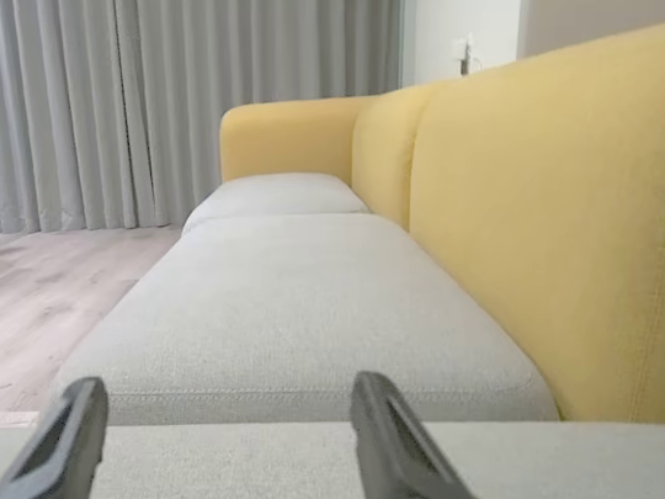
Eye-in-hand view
Prompt: Estimate how far from the lens the surface at column 565, row 345 is. Use a full sentence.
Response: Seen from the camera, the surface at column 565, row 345 lies at a depth of 69.1 cm.

Prompt: The surface at column 553, row 465 and the surface at column 303, row 318: which one is nearer to the camera? Use a full sentence.
Response: Of the surface at column 553, row 465 and the surface at column 303, row 318, the camera is closer to the surface at column 553, row 465.

Prompt: Nearer to camera: the surface at column 294, row 258, or the surface at column 466, row 47? Use a full sentence.
Response: Comparing the surface at column 294, row 258 and the surface at column 466, row 47, the smaller distance from the camera belongs to the surface at column 294, row 258.

Prompt: What distance is the surface at column 90, row 89 from the camera at? Use a full sentence.
Response: The camera depth at the surface at column 90, row 89 is 352.0 cm.

Prompt: Between the surface at column 553, row 465 and the surface at column 294, row 258, how far is it? Use a full sentence.
Response: The direct distance between the surface at column 294, row 258 and the surface at column 553, row 465 works out to 68.1 cm.

